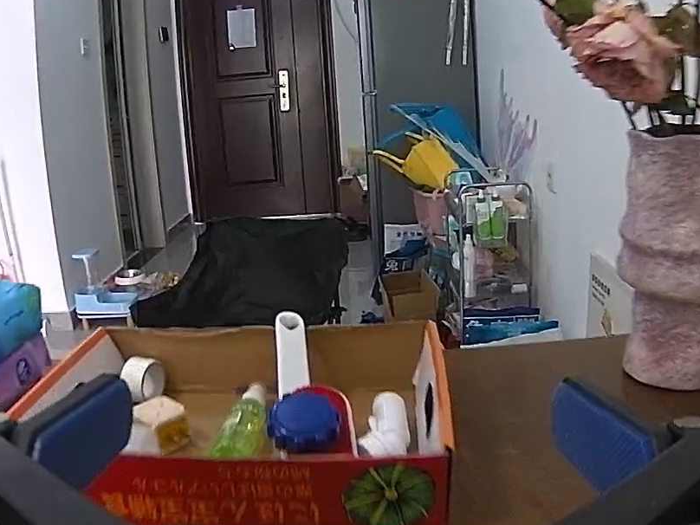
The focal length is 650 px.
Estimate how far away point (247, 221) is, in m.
1.926
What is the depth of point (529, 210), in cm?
210.4
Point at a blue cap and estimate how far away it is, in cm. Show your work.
Pixel: (306, 422)
Endpoints: (267, 422), (340, 422)
Size in the image = 340 - 267 = 73 px
Real size ~ 5.2 cm
Depth = focal length * real size / size in the image = 650 * 5.2 / 73 = 46.3 cm
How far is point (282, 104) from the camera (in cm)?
475.9
